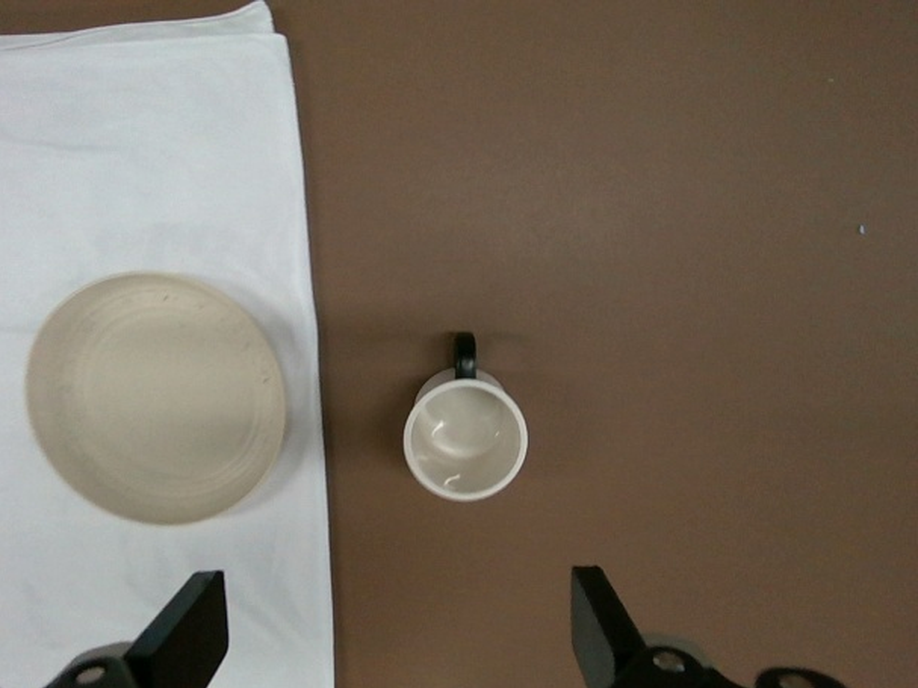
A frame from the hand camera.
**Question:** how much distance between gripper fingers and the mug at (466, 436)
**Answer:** approximately 367 mm

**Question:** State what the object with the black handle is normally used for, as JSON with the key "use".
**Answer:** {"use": "drinking beverages such as coffee or tea"}

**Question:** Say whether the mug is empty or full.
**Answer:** The mug is empty.

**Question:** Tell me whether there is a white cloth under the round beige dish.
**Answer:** Yes, there is.

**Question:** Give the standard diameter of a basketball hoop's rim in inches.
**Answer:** 18 inches

